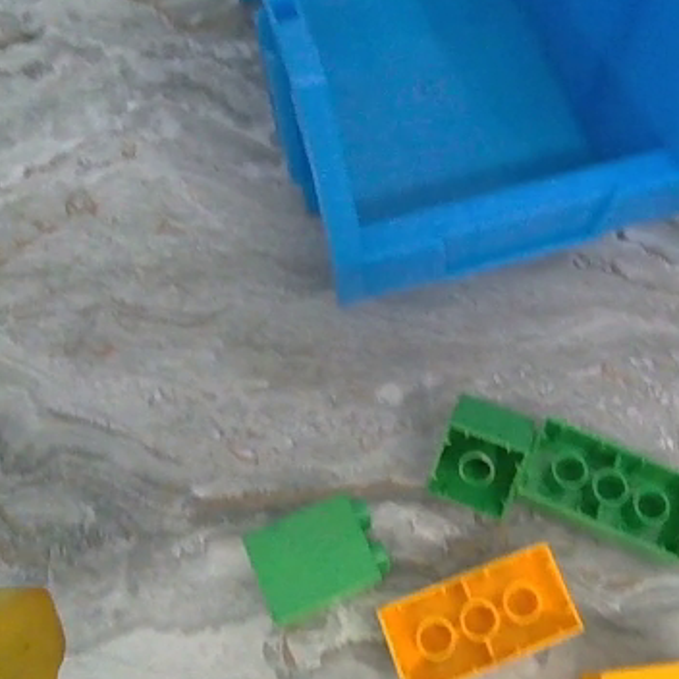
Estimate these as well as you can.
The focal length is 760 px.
Question: Can you see if the longer green brick seen at <608, 488> is left of the fingertips? Format: JSON
Answer: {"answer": false}

Question: Hey, is the hand aimed at the orange brick seen at <479, 620> to within about 0.05 metres? Format: JSON
Answer: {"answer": false}

Question: Along the approach vector, what's the offset from the TCP to the orange brick seen at <479, 620> in m? Round it. Format: JSON
Answer: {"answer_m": 0.13}

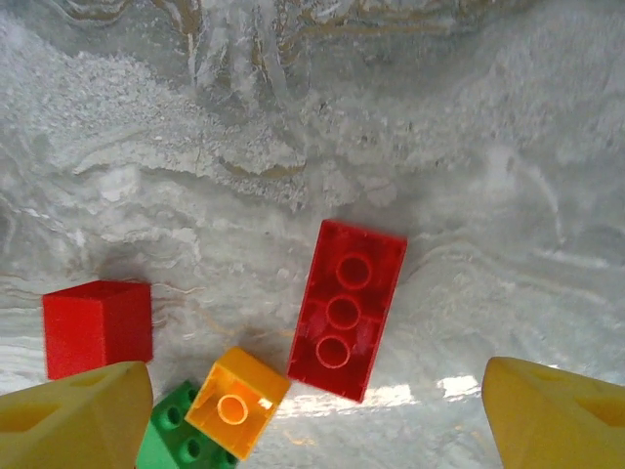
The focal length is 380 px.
Question: Can you see if the upside-down red brick seen at <347, 308> is left of the fingertips? Format: JSON
Answer: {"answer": false}

Question: Along the approach vector, what's the offset from the TCP to the red cube seen at <99, 327> in m? Round it. Format: JSON
Answer: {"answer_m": 0.06}

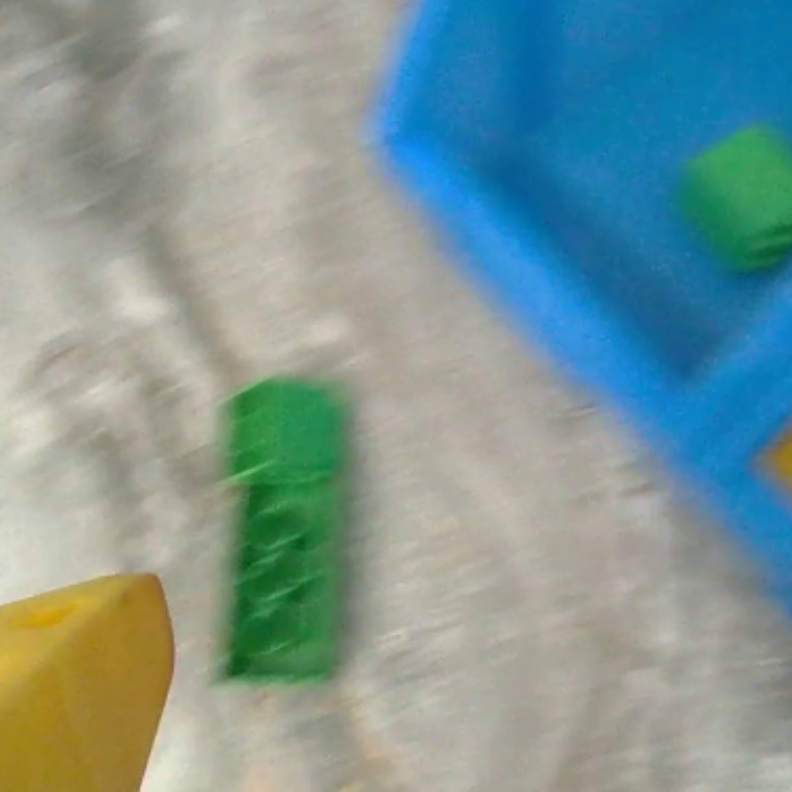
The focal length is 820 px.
Question: Can you see if the green brick seen at <283, 526> is left of the fingertips? Format: JSON
Answer: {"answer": true}

Question: Along the approach vector, what's the offset from the TCP to the green brick seen at <283, 526> in m? Round it. Format: JSON
Answer: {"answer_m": 0.14}

